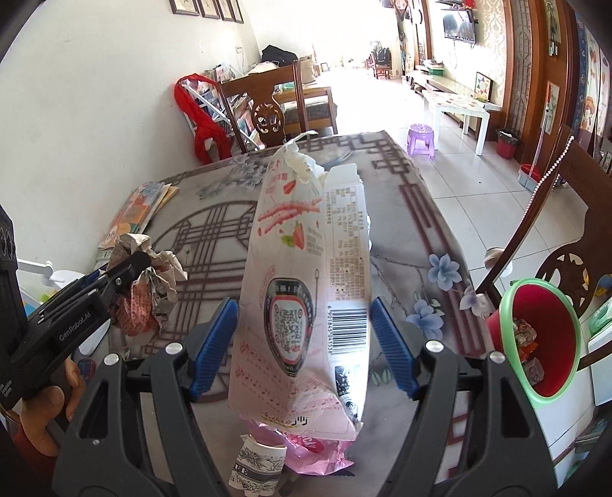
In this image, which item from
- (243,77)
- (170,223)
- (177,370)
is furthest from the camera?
(243,77)

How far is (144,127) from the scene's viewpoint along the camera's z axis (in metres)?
0.76

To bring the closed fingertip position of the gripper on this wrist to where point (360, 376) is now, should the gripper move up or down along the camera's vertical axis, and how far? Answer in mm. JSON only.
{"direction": "down", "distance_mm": 32}

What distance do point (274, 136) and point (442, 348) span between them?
1.21m

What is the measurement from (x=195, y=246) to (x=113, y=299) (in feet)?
1.19

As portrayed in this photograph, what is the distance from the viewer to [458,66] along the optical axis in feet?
6.58

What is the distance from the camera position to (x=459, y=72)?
80.40 inches

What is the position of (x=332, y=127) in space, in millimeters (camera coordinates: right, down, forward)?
(285, -1144, 2199)

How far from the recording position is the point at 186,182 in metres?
0.67

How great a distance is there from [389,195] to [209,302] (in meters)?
0.39

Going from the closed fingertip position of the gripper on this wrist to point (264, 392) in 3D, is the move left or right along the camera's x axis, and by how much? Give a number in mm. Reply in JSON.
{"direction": "left", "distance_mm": 21}

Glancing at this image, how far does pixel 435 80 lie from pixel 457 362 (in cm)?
359.9

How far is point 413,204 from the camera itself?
41.4 centimetres

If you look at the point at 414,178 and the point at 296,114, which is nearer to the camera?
the point at 414,178

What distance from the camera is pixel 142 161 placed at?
77.0 cm

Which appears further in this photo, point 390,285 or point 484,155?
point 484,155

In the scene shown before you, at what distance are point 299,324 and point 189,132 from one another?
1.36m

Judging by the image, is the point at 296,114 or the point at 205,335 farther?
the point at 296,114

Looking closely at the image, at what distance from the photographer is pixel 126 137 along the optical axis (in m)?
0.66

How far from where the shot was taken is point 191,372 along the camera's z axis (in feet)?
0.21

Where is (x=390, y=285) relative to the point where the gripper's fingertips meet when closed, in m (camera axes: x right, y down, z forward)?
(0.124, 0.030, 0.190)

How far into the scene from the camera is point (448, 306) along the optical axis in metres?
0.28

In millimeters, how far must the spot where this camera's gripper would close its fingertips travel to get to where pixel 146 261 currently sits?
127

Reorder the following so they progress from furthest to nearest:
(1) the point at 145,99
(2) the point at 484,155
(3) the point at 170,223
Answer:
1. (2) the point at 484,155
2. (1) the point at 145,99
3. (3) the point at 170,223

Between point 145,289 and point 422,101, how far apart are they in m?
3.76

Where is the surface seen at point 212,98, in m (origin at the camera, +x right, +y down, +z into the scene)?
(-0.529, -0.811, 1.104)

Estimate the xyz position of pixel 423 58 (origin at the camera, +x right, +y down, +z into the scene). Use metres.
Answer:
(2.019, -3.063, 2.701)
